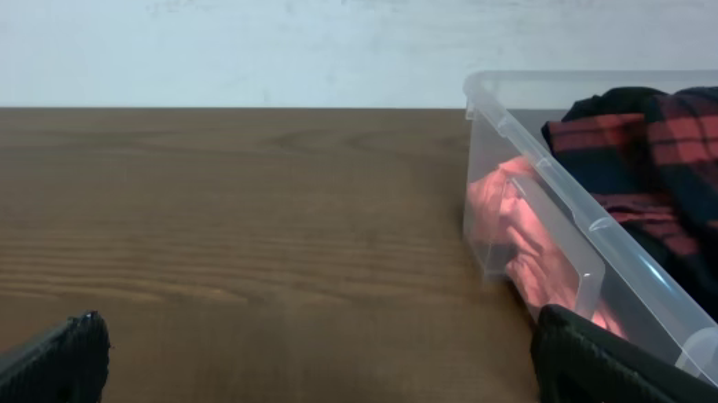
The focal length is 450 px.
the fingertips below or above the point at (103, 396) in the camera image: above
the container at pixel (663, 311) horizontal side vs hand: right
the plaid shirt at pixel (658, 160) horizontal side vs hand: right
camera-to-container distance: 15.2 centimetres
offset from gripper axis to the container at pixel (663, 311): right by 12.2 centimetres, down by 3.7 centimetres
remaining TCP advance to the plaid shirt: 15.1 centimetres
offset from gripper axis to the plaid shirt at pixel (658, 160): right by 19.0 centimetres, down by 2.8 centimetres
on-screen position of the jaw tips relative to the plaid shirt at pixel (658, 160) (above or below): below
